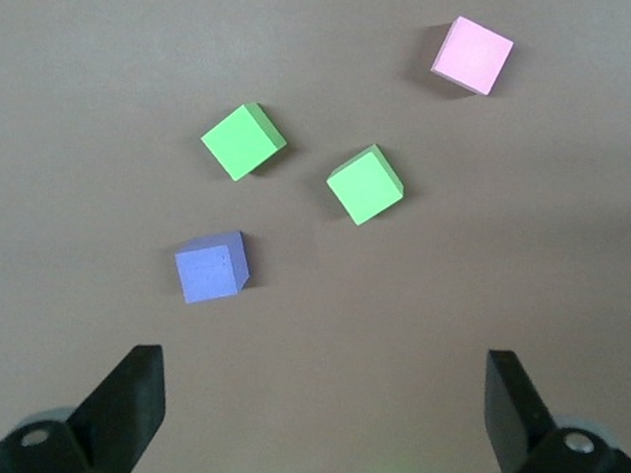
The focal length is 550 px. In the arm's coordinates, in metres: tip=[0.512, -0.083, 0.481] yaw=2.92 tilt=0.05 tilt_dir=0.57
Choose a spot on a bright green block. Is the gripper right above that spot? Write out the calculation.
Bright green block: pixel (366, 185)
Where the gripper would land: (364, 180)
Error right in the image ≈ 0.001 m
Error up in the image ≈ -0.005 m
Image right, in the arm's axes = (cos(yaw), sin(yaw)) = (cos(2.92), sin(2.92)) = (-0.976, 0.220)
Image up, in the arm's axes = (-sin(yaw), cos(yaw)) = (-0.220, -0.976)
Move = error right · image right + error up · image up = 0.001 · (-0.976, 0.220) + (-0.005) · (-0.220, -0.976) = (0.000, 0.005) m
Goal = tip + move = (0.512, -0.083) + (0.000, 0.005) = (0.512, -0.078) m
Distance to move = √(0.000² + 0.005²) = 0.005 m
Lined up (within 0.02 m)? 0.005 < 0.02, so yes
